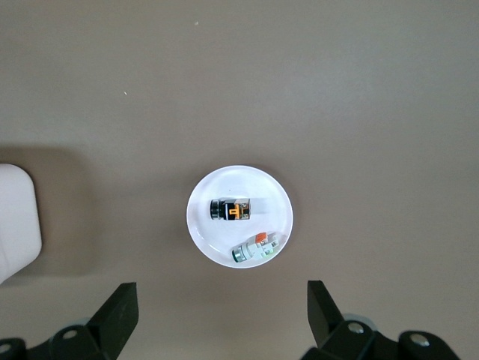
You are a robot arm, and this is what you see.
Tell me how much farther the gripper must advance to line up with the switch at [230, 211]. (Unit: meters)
0.317 m
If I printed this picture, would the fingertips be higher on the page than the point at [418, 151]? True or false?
false
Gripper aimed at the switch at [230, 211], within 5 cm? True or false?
true
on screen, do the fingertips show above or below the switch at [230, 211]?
below
